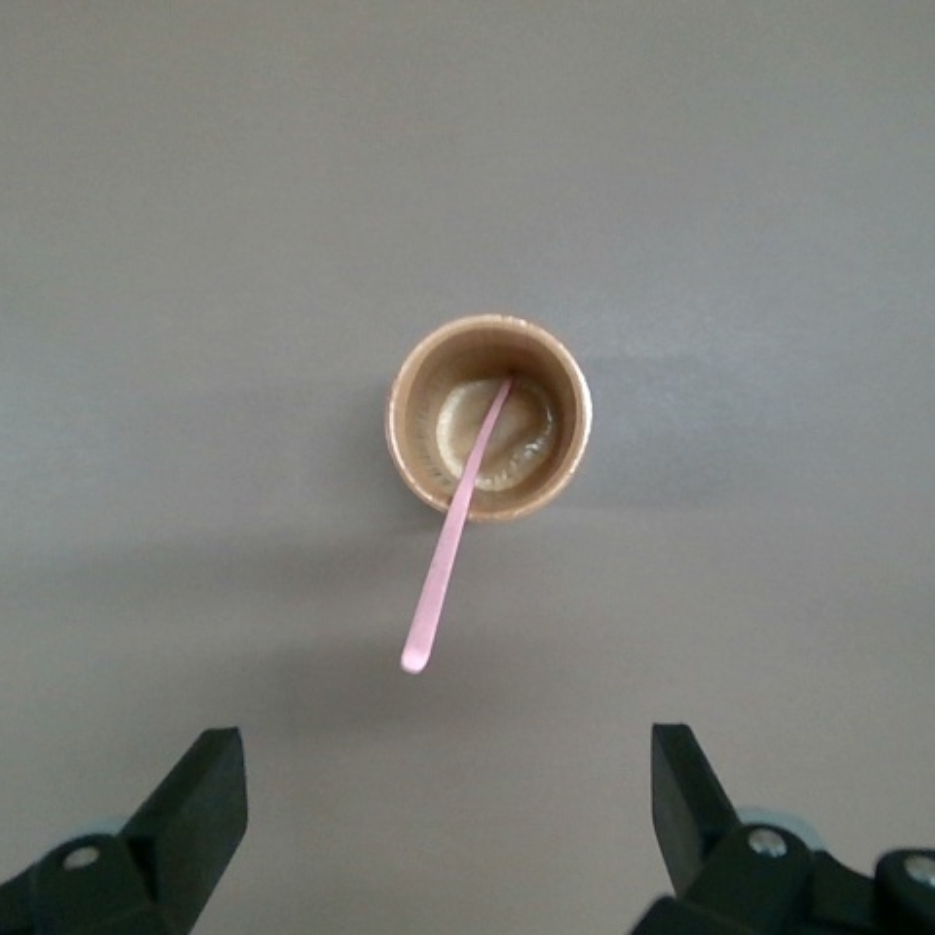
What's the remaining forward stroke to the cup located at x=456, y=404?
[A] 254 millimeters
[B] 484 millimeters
[A]
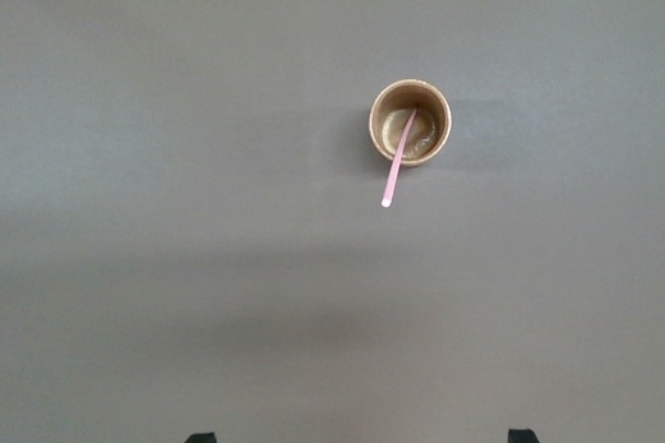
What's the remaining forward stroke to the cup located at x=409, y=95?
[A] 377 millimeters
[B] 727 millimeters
[A]
